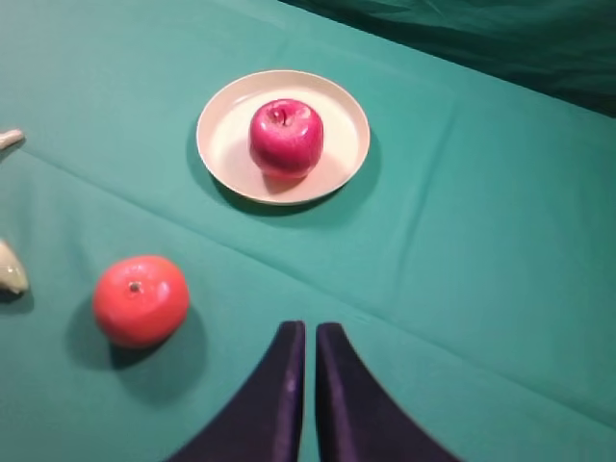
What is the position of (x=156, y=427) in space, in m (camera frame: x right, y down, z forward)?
(-0.118, 0.160, 0.374)

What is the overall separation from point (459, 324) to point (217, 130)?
0.318 metres

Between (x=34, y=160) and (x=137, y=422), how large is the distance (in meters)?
0.298

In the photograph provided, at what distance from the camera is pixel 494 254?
1.518 feet

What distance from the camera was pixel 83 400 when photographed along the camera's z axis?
0.383m

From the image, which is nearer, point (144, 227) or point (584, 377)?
point (584, 377)

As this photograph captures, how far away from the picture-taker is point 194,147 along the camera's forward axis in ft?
1.700

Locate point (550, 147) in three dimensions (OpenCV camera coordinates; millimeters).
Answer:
(271, -84, 534)

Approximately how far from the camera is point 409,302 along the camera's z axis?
1.425ft

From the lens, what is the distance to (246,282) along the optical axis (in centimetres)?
43.9

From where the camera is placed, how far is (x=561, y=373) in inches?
16.00

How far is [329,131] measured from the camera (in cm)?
53.0

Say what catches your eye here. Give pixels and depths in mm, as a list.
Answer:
- apple (286, 138): 440 mm
- yellow plate (228, 108): 537 mm

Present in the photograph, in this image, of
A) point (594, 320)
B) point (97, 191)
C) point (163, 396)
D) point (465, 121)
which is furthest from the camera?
point (465, 121)

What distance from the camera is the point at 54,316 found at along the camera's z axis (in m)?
0.418

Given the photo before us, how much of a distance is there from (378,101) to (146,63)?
0.933ft
